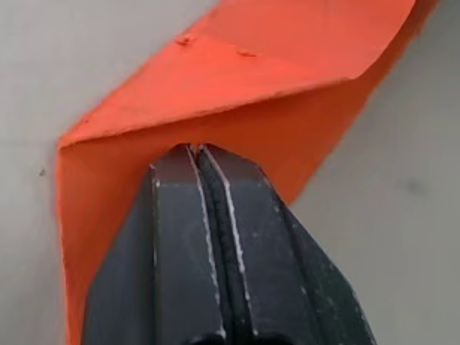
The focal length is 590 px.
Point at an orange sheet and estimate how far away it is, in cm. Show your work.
Position in the image: (271, 76)
Edges: (164, 47), (292, 197)
Size in the image = √((292 - 164)² + (197 - 47)²) = 197 px
True size ≈ 3.8 cm
Depth = focal length · true size / size in the image = 590 · 3.8 / 197 = 11.4 cm
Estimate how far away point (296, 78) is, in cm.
11.8
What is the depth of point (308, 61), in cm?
12.2
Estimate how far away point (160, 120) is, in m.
0.106
